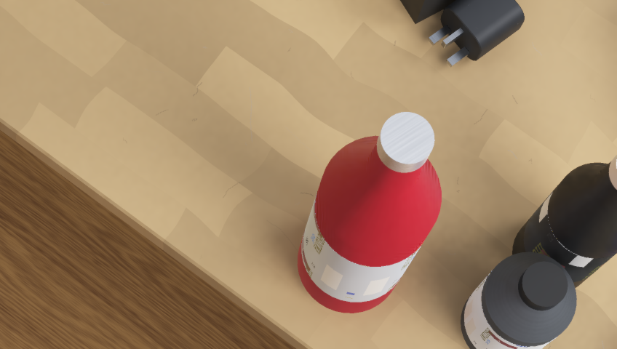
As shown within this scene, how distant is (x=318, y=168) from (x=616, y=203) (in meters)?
0.269

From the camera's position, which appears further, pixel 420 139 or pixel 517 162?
pixel 517 162

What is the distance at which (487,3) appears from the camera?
1.175 meters

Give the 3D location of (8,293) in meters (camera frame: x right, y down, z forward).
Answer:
(-0.348, 0.138, 1.819)

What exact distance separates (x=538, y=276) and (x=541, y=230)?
0.201 feet

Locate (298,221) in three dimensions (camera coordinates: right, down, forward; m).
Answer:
(-0.007, 0.035, 1.155)

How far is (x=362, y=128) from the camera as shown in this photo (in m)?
1.180

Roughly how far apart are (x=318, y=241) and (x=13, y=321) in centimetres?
87.5

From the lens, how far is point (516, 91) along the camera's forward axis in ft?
3.931

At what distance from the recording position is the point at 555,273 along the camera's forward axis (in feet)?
3.342

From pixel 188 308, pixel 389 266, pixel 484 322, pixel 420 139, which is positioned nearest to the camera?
pixel 420 139

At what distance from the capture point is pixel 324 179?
0.968 m

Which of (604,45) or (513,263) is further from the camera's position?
(604,45)

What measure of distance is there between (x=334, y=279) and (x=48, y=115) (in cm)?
26.2

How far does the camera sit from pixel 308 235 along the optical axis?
1055mm

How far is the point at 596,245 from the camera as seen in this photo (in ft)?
3.344

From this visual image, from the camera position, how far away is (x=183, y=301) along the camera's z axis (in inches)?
72.19

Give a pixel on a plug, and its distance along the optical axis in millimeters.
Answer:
[477,26], 1169 millimeters
